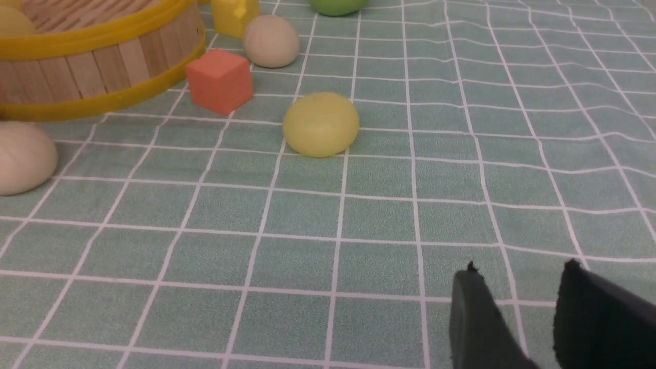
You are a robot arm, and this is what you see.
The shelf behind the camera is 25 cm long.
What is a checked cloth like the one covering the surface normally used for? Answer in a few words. Covering a table
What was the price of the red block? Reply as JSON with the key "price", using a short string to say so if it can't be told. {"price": "can't tell from the photo"}
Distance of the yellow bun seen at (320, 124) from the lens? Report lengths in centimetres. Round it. about 30 centimetres
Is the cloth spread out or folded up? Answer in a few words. Spread out
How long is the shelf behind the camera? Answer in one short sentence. The shelf behind the camera is 25 cm long.
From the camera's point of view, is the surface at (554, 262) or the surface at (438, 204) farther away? the surface at (438, 204)
